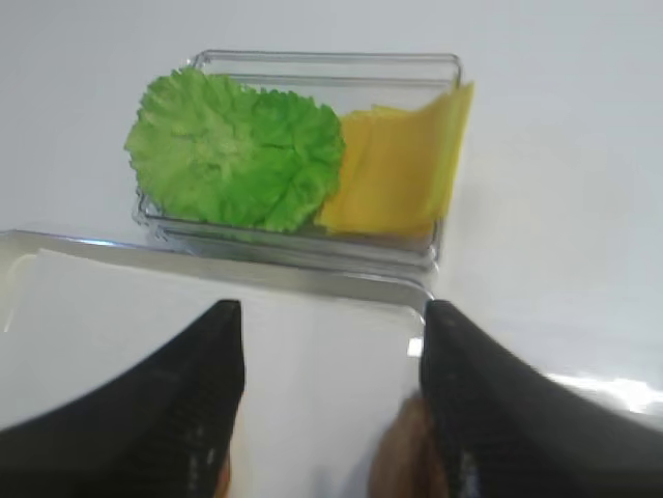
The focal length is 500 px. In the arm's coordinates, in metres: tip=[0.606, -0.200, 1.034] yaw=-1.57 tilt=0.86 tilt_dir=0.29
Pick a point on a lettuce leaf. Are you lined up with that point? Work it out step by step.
Lettuce leaf: pixel (237, 147)
Where the gripper would land if lowered straight down: (442, 416)
Error right in the image ≈ -0.120 m
Error up in the image ≈ 0.178 m
Image right, in the arm's axes = (cos(yaw), sin(yaw)) = (cos(-1.57), sin(-1.57)) = (0.001, -1.000)
Image up, in the arm's axes = (-sin(yaw), cos(yaw)) = (1.000, 0.001)
Move = error right * image right + error up * image up = -0.120 * (0.001, -1.000) + 0.178 * (1.000, 0.001) = (0.178, 0.120) m
Goal = tip + move = (0.606, -0.200) + (0.178, 0.120) = (0.784, -0.080) m
Length of the move = sqrt(0.178^2 + 0.120^2) = 0.215 m
Lined up (within 0.02 m)? 0.215 >= 0.02, so no
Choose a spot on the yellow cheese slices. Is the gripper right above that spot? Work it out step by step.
Yellow cheese slices: pixel (398, 166)
Where the gripper would land if lowered straight down: (442, 416)
Error right in the image ≈ -0.008 m
Error up in the image ≈ 0.145 m
Image right, in the arm's axes = (cos(yaw), sin(yaw)) = (cos(-1.57), sin(-1.57)) = (0.001, -1.000)
Image up, in the arm's axes = (-sin(yaw), cos(yaw)) = (1.000, 0.001)
Move = error right * image right + error up * image up = -0.008 * (0.001, -1.000) + 0.145 * (1.000, 0.001) = (0.145, 0.008) m
Goal = tip + move = (0.606, -0.200) + (0.145, 0.008) = (0.751, -0.192) m
Length of the move = sqrt(0.145^2 + 0.008^2) = 0.145 m
Lined up (within 0.02 m)? 0.145 >= 0.02, so no
